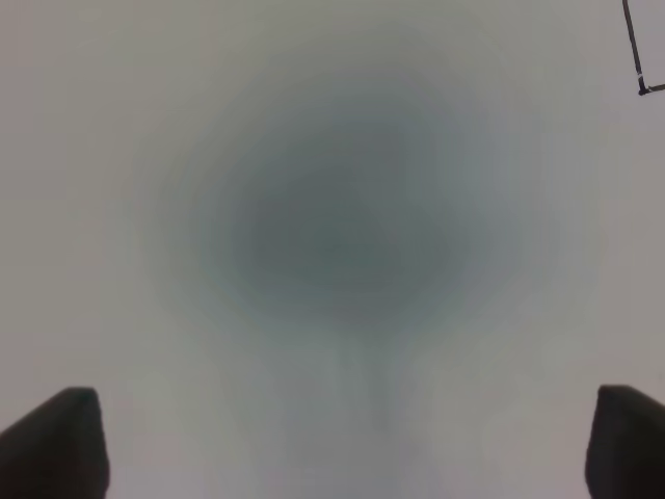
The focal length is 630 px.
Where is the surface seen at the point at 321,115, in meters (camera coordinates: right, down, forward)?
(-0.005, -0.071, 0.346)

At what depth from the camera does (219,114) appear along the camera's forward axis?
0.351m

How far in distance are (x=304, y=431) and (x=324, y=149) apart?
6.17 inches

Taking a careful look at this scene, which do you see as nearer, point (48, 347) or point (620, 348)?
point (620, 348)

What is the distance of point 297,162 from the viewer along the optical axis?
1.142ft

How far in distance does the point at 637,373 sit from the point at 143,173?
28.8 centimetres

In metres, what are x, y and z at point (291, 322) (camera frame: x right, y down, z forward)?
(-0.022, 0.043, 0.351)

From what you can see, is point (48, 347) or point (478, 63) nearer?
point (478, 63)

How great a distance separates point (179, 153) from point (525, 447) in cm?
24.7

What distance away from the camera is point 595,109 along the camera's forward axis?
1.093 feet

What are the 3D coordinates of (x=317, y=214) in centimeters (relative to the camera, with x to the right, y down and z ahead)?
(-0.8, -1.7, 34.8)

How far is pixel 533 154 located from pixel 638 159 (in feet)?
0.174

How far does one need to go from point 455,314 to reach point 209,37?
0.203 m

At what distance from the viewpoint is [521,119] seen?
0.337 m

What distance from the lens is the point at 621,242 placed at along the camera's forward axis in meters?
0.334

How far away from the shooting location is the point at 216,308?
355 mm

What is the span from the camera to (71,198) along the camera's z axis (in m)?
0.360

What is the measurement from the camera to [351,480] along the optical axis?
0.350 metres

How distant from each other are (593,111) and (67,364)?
1.050ft

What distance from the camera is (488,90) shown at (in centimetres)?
33.8
